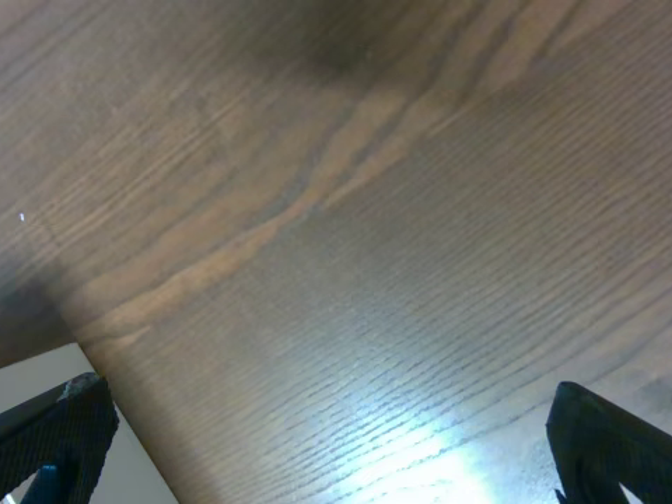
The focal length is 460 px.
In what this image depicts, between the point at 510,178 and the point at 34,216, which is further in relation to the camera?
the point at 34,216

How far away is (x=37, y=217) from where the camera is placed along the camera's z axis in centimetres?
31.0

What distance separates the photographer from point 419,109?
10.33 inches

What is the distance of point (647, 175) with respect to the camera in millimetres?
244

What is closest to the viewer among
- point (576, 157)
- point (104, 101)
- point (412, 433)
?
point (576, 157)

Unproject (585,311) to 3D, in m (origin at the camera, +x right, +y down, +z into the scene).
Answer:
(0.139, 0.033, 0.254)

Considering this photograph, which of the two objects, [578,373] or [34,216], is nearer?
[578,373]

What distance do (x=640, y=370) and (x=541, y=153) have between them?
0.429 feet

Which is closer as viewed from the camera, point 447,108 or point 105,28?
point 447,108

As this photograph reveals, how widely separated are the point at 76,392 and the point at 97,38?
0.288 m

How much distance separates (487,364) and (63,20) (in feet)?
1.152

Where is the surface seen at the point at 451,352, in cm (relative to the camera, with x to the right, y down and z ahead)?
(6.8, 5.9, 26.8)

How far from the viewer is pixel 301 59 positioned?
272 mm

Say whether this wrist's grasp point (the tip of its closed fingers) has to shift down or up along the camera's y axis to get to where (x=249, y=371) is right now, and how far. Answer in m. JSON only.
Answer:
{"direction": "down", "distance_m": 0.042}

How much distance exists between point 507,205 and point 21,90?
0.329m

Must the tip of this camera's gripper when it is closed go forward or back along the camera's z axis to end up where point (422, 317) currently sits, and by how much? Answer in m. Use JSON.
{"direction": "forward", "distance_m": 0.174}

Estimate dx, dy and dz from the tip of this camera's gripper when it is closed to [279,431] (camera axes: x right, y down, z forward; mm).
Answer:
(-34, 80, 194)

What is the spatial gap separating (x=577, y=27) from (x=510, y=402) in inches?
8.31

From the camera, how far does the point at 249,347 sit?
0.947 ft

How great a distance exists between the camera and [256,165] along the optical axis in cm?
28.1

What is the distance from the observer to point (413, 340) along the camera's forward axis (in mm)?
271

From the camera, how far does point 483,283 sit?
26.2cm

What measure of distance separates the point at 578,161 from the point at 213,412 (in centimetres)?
26.7

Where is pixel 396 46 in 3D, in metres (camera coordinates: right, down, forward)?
(0.035, -0.119, 0.262)

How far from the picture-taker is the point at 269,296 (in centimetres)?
28.4

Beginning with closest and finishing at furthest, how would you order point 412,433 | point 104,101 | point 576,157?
point 576,157 → point 412,433 → point 104,101

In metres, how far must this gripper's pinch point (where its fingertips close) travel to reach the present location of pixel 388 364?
0.186
